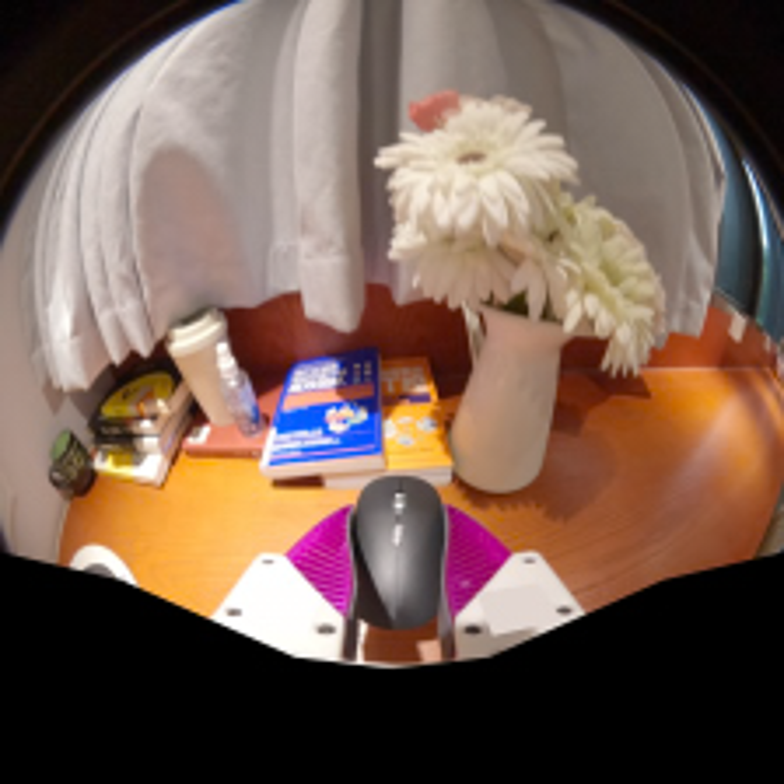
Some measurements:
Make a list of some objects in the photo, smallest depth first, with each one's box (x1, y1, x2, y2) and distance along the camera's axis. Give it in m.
- white flower: [374, 98, 578, 248], 0.119 m
- white flower: [500, 234, 570, 322], 0.149 m
- white flower: [553, 196, 665, 374], 0.151 m
- white flower: [388, 224, 514, 308], 0.189 m
- white vase: [452, 308, 570, 494], 0.290 m
- white paper cup: [164, 308, 234, 427], 0.307 m
- clear spray bottle: [217, 340, 266, 438], 0.343 m
- blue book: [259, 346, 385, 480], 0.367 m
- red book: [182, 413, 270, 458], 0.383 m
- orange book: [322, 357, 452, 490], 0.387 m

